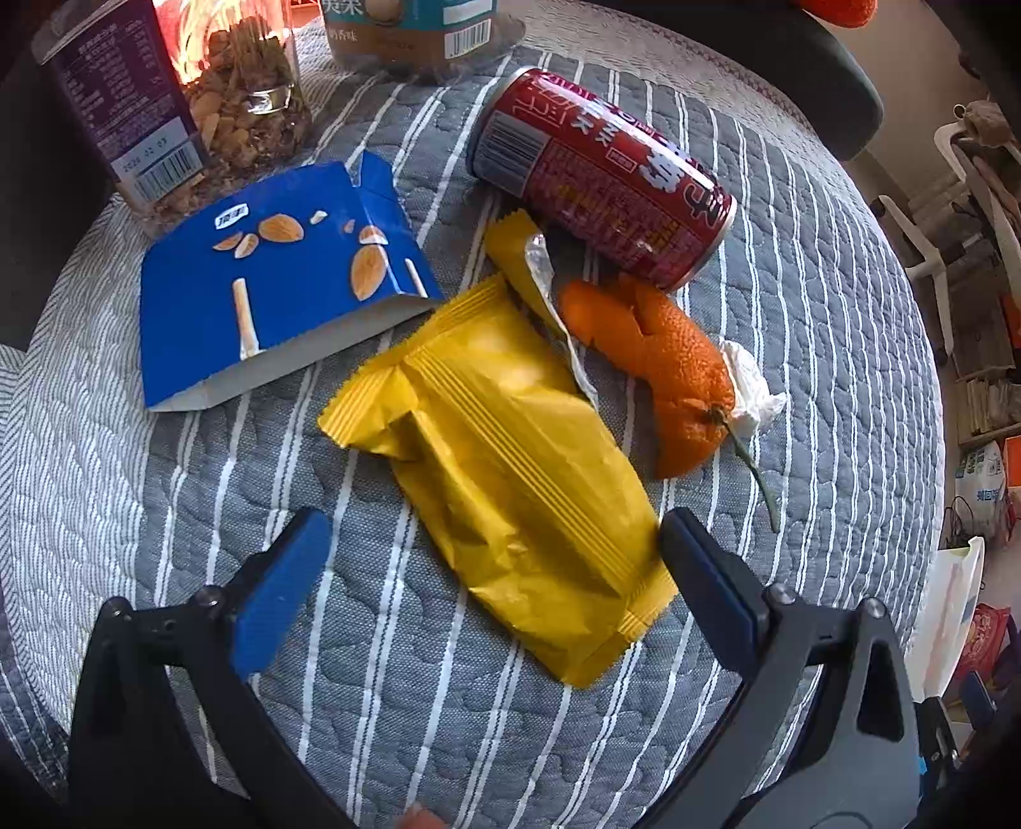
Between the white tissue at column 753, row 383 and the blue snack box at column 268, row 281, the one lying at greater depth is the white tissue.
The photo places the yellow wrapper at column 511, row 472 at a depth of 10.4 cm.
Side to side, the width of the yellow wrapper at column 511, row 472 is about 6.1 cm.
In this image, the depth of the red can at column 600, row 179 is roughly 10.1 cm.
